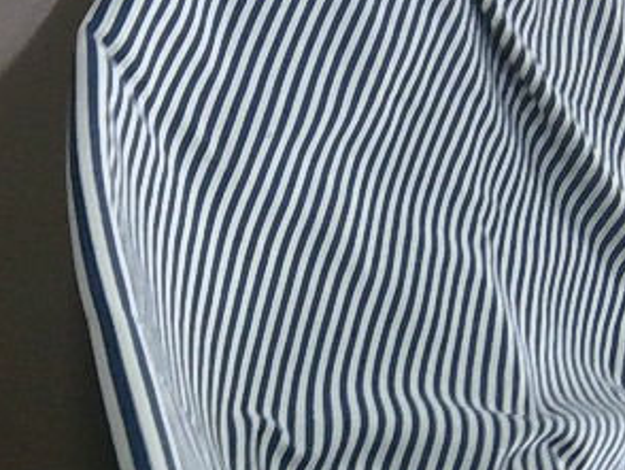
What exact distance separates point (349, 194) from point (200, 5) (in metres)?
0.089

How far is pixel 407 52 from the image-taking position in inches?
16.15

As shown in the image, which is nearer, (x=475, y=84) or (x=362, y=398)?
(x=362, y=398)

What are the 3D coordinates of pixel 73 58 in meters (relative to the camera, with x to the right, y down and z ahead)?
(-0.075, -0.056, 0.309)

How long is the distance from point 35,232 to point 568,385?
259 millimetres

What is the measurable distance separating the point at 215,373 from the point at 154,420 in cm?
12.0

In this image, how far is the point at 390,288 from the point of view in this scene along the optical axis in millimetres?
381

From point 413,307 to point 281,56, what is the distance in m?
0.107

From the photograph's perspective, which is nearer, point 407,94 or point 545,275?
point 407,94

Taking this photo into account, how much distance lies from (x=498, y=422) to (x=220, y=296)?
136 mm

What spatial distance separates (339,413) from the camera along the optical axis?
1.163ft

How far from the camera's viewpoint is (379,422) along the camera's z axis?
36.4 cm

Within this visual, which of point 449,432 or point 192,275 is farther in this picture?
point 449,432

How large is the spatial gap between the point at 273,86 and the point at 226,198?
4.7 cm

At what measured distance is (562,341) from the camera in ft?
1.488

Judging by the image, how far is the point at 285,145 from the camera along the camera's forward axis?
36.5cm

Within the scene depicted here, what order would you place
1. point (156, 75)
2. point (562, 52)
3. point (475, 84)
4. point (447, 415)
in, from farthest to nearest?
point (562, 52), point (475, 84), point (447, 415), point (156, 75)

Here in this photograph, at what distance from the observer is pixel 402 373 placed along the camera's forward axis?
0.377 meters

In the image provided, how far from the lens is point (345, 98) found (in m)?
0.385

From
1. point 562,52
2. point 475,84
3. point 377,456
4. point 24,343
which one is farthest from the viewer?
point 562,52

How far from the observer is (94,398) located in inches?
11.56

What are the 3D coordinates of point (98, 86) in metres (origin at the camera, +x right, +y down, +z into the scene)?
(-0.066, -0.046, 0.303)

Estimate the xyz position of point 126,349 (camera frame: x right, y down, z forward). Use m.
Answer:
(-0.043, 0.027, 0.227)
